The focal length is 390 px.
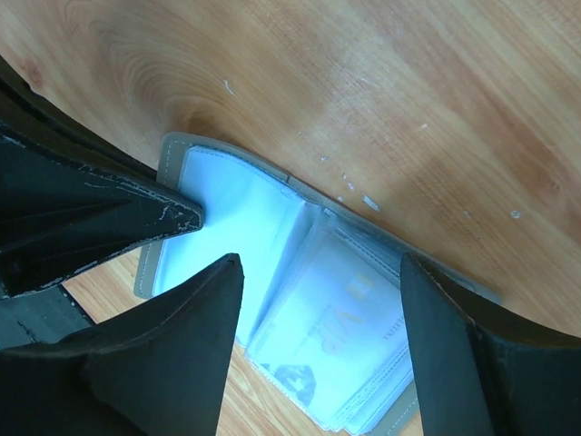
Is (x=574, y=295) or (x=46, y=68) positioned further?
(x=46, y=68)

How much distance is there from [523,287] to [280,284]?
10.1 cm

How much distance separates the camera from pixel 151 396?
0.235 ft

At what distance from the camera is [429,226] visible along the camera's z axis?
5.93 inches

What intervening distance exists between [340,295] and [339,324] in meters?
0.014

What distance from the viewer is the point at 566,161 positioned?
0.122 m

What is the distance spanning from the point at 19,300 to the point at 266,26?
280 mm

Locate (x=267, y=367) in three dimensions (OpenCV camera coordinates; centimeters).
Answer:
(-1.1, 7.5, 19.7)

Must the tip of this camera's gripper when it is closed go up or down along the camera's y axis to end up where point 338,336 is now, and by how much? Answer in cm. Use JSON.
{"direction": "down", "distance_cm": 3.5}

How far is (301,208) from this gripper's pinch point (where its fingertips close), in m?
0.026

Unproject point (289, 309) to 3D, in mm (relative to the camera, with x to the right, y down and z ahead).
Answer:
(0, 42, 180)

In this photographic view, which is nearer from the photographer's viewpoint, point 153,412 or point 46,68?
point 153,412

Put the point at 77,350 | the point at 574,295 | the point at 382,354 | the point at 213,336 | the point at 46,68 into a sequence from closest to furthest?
1. the point at 77,350
2. the point at 213,336
3. the point at 574,295
4. the point at 382,354
5. the point at 46,68

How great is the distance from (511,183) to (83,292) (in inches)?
10.49

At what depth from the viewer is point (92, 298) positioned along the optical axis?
27.0cm

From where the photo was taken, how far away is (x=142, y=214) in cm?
17.0

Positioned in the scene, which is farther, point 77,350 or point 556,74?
point 556,74

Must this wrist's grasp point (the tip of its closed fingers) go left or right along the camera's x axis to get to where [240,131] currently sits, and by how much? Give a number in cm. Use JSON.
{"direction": "left", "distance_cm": 2.8}

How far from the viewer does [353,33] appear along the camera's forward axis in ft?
0.458

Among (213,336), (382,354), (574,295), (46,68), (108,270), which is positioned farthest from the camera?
(108,270)

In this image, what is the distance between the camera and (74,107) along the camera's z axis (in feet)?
0.709

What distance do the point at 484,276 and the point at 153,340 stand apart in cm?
12.6

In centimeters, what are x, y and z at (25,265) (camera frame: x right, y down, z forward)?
(-10.2, 1.8, 15.8)

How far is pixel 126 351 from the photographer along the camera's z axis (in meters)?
0.063

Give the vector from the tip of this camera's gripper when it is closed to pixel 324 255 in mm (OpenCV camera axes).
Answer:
(9, -1, 14)

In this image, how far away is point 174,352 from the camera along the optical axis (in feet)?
0.269

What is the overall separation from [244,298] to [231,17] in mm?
126
